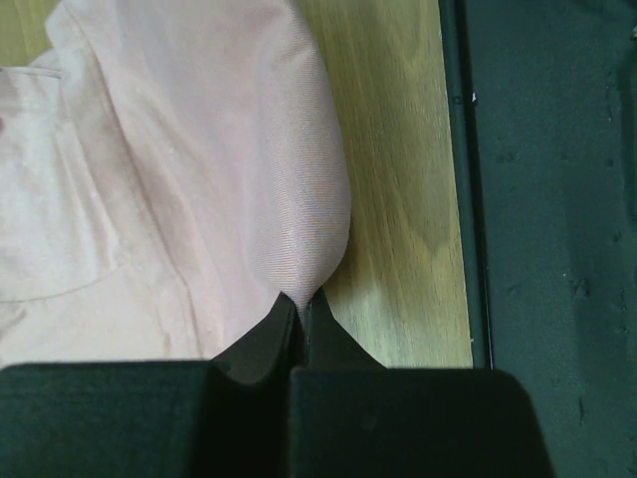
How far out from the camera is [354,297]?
233mm

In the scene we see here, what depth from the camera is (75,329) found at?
0.30 meters

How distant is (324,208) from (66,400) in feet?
0.34

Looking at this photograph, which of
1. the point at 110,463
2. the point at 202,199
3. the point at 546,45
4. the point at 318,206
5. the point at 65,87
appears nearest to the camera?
the point at 110,463

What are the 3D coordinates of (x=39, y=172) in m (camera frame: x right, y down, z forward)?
(-0.212, -0.053, 0.290)

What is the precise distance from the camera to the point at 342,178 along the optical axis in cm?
13.5

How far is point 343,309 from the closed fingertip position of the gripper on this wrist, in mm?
91

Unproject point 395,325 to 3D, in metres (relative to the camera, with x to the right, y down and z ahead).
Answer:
(0.043, 0.047, 0.226)

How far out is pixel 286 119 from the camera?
13.1cm

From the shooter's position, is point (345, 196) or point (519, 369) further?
point (519, 369)

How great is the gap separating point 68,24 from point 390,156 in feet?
0.75

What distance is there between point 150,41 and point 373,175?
0.15 meters

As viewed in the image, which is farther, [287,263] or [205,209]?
[205,209]

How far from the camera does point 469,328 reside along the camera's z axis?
21.2 centimetres

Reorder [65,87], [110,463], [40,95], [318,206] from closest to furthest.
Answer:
[110,463]
[318,206]
[65,87]
[40,95]

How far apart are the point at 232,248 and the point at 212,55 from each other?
0.10m

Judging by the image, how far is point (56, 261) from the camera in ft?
0.98

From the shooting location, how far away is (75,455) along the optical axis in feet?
0.10

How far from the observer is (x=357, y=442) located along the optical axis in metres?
0.03

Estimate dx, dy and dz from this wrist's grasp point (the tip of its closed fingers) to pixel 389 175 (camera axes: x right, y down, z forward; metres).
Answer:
(0.045, -0.057, 0.073)

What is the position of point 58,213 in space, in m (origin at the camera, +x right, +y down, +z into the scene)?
(-0.195, -0.022, 0.286)

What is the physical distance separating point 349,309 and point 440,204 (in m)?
0.08

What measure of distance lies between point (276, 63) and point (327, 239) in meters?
0.06

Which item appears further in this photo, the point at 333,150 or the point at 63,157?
the point at 63,157

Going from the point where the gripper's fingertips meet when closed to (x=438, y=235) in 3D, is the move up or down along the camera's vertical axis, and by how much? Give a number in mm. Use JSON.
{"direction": "up", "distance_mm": 23}

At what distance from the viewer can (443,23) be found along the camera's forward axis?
8.19 inches

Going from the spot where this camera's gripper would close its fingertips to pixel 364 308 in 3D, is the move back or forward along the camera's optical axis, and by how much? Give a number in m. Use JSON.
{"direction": "forward", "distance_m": 0.082}
